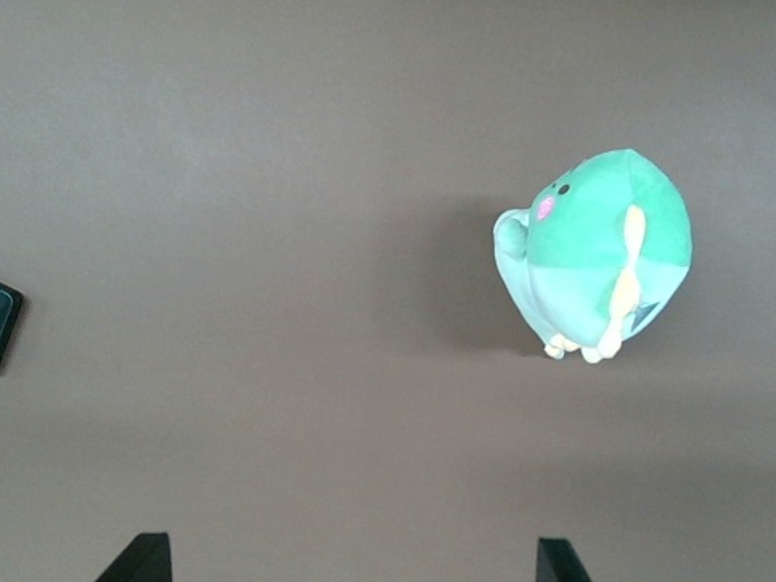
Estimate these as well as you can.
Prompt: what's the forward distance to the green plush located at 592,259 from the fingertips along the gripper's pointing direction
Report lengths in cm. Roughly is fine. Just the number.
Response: 23

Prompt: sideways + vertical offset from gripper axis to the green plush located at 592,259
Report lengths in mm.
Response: right: 131 and up: 74

